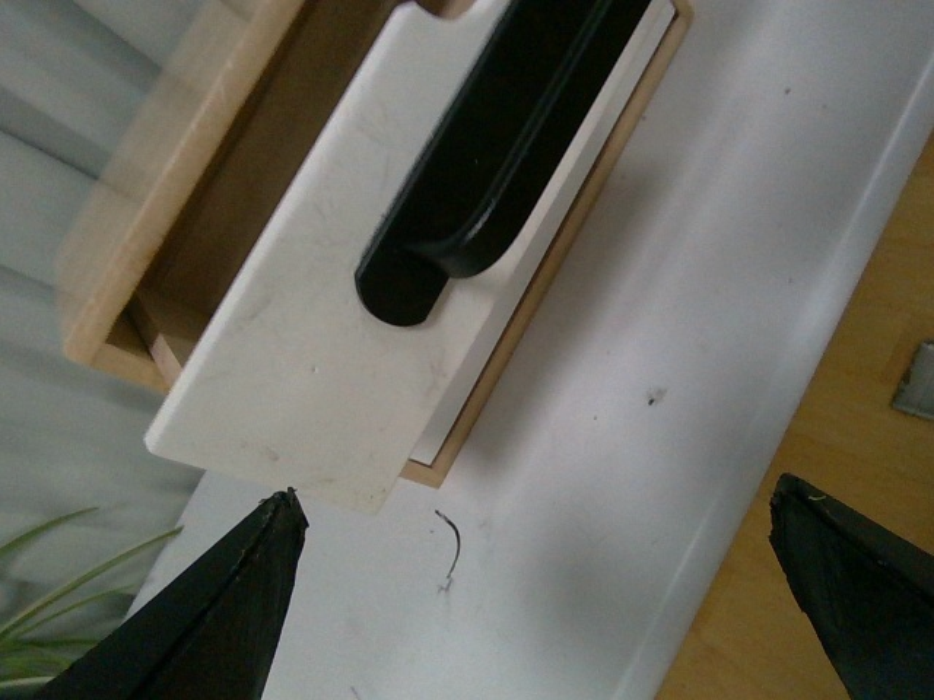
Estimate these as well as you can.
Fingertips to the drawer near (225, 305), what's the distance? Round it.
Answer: 10 cm.
